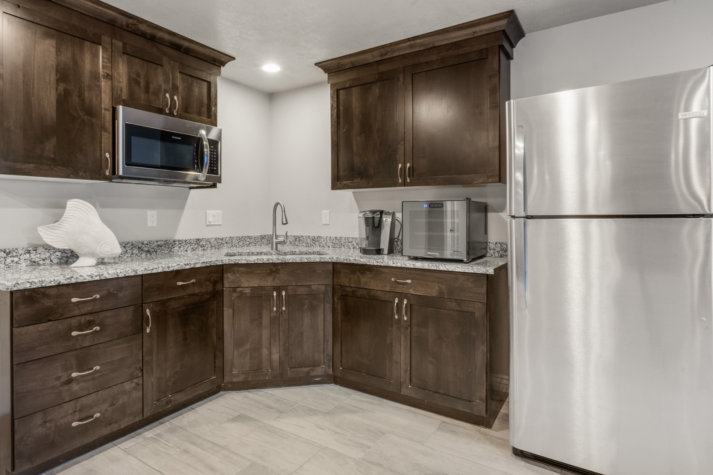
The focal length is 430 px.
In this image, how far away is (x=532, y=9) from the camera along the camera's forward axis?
2456 mm

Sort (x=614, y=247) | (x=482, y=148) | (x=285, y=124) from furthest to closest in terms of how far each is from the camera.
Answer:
1. (x=285, y=124)
2. (x=482, y=148)
3. (x=614, y=247)

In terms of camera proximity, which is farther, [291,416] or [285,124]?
[285,124]

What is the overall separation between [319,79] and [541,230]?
7.73 ft

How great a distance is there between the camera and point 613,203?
187 centimetres

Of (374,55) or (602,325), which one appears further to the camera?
(374,55)

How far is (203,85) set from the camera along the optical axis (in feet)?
9.52

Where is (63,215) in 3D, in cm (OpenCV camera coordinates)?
(-167, -12, 232)

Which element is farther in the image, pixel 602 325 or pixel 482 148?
pixel 482 148

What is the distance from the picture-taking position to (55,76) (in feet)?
6.88

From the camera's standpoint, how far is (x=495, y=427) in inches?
99.0

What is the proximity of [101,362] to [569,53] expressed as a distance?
10.5 ft

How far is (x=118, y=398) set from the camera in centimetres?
218

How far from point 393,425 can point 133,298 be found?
1602mm

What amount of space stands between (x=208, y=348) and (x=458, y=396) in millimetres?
1553

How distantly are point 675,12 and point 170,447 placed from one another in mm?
3572

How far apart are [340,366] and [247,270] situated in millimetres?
922

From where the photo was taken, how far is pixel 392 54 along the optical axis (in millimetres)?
2926

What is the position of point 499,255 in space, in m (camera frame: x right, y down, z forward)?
(0.96, 0.12, 2.96)

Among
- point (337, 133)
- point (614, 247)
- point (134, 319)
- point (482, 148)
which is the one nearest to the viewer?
point (614, 247)

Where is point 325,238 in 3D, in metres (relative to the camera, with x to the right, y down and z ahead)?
(-0.28, 0.01, 3.74)

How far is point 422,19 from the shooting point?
8.33 feet

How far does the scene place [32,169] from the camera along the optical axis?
6.66 ft
